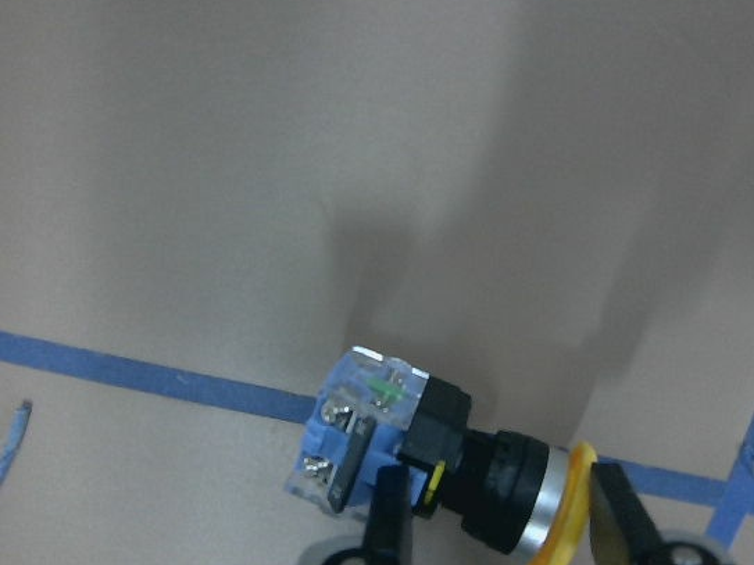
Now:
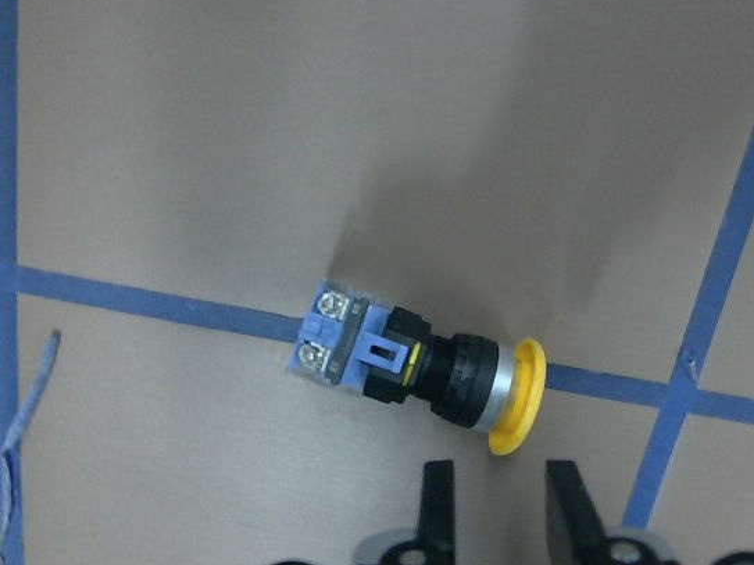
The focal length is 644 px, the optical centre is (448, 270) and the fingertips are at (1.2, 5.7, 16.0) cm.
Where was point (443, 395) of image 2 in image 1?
[474, 506]
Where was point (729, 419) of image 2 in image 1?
out of view
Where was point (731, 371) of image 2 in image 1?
out of view
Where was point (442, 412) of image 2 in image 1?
[474, 531]
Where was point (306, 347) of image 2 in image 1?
[308, 458]
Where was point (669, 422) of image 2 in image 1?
[726, 523]
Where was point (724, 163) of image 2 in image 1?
out of view
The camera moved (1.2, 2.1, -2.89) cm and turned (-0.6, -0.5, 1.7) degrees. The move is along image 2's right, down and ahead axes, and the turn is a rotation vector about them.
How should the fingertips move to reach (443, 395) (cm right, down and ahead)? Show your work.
Match in image 1: (474, 506)
Lens distortion: small
Corrected for the turn = (474, 506) rotated by (0.6, 0.5, -1.7) degrees = (486, 498)
Shift in y = 498 - 395 = 103 px
Pixels from centre = 498 - 270 = 228 px
Depth = (focal length * move down - pixels from centre * move ahead) / shift = (644 * 2.1 - 228 * (-2.89)) / 103 = (1352.4 - (-658.92)) / 103 = 2011.32 / 103 = 19.5 cm
Right of the camera = (x - centre x) * depth / focal length = (443 - 448) * 19.5 / 644 = -0.2 cm
Down from the camera = (y - centre y) * depth / focal length = (395 - 270) * 19.5 / 644 = 3.8 cm
Offset = (right, down, depth) - fingertips = (-0.2, 3.8, 19.5) - (1.2, 5.7, 16.0) = (-1.4, -1.9, 3.5) cm
Between the fingers? no
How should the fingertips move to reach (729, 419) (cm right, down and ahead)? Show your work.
Match in image 1: out of view, so can't triangulate
Depth: about 23.5 cm
Right of the camera = (x - centre x) * depth / focal length = (729 - 448) * 23.5 / 644 = 10.3 cm
Down from the camera = (y - centre y) * depth / focal length = (419 - 270) * 23.5 / 644 = 5.4 cm
Offset = (right, down, depth) - fingertips = (10.3, 5.4, 23.5) - (1.2, 5.7, 16.0) = (9.1, -0.3, 7.5) cm
Between the fingers? no
